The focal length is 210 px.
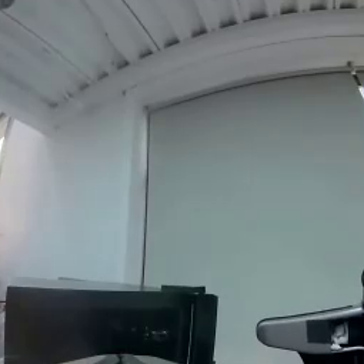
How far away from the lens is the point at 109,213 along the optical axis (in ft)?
5.576

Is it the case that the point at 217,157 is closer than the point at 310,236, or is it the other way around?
the point at 310,236

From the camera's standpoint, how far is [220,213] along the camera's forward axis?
164.7 centimetres

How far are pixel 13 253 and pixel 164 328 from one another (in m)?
2.578

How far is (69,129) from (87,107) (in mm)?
328

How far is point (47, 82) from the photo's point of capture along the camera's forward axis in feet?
7.090

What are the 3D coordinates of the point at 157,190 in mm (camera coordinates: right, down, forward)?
(-205, 70, 1902)

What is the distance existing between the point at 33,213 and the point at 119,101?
1.551 m

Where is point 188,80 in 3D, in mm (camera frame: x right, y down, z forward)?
(92, -934, 2075)

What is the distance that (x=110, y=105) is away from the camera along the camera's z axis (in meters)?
2.231

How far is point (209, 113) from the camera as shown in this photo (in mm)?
2046

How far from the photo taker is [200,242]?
5.268 feet

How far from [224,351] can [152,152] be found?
1774mm

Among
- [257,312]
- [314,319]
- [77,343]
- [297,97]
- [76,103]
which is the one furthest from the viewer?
[76,103]

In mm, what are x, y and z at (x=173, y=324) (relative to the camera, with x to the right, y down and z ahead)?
(-4, 323, 429)

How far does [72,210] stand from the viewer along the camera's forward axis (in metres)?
1.865

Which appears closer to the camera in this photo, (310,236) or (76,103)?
(310,236)

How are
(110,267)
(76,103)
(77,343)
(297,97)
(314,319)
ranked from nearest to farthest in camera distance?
(314,319) → (77,343) → (110,267) → (297,97) → (76,103)

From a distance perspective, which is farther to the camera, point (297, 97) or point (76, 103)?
point (76, 103)

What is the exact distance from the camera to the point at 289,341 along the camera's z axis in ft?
0.486

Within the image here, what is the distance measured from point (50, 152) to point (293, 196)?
98.08 inches

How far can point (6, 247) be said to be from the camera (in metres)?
2.087

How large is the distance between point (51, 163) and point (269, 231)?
2286 millimetres
